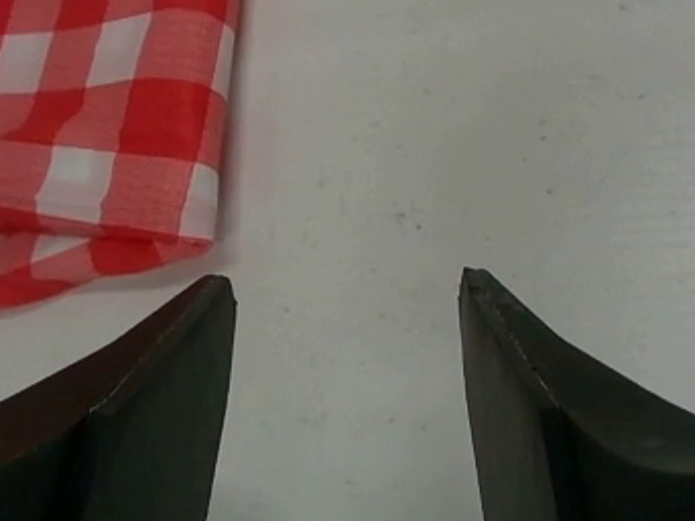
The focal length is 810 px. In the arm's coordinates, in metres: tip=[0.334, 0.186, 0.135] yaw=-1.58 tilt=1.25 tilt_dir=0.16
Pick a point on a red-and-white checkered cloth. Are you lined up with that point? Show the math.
Red-and-white checkered cloth: at (15, 19)
Spot straight below the gripper: (521, 354)
Gap right in the picture ≈ -0.216 m
Gap up in the picture ≈ 0.162 m
Picture right, in the arm's axes = (cos(yaw), sin(yaw)) = (cos(-1.58), sin(-1.58)) = (-0.009, -1.000)
Picture up, in the arm's axes = (-sin(yaw), cos(yaw)) = (1.000, -0.009)
Move = gap right × picture right + gap up × picture up = -0.216 × (-0.009, -1.000) + 0.162 × (1.000, -0.009) = (0.164, 0.215) m
New position = tip + move = (0.334, 0.186) + (0.164, 0.215) = (0.498, 0.401) m
Distance to move = √(0.164² + 0.215²) = 0.270 m
Lined up (within 0.02 m)? 0.270 ≥ 0.02, so no
